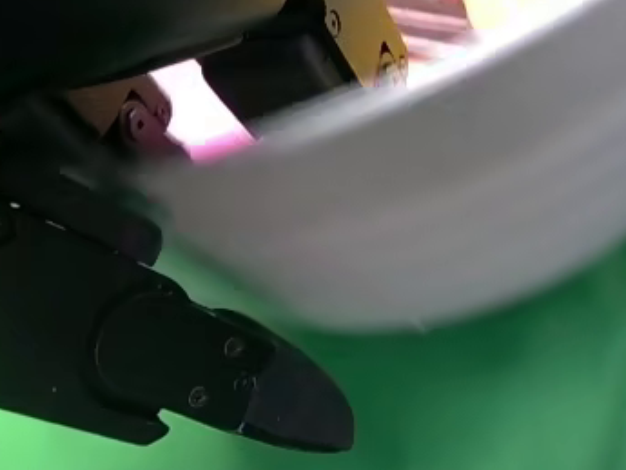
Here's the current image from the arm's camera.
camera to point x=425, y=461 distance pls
About 159 millimeters.
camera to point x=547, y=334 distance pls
About 173 millimeters.
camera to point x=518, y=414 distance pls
About 160 millimeters.
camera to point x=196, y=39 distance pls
About 91 millimeters.
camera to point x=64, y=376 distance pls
About 105 millimeters.
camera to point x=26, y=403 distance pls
About 101 millimeters.
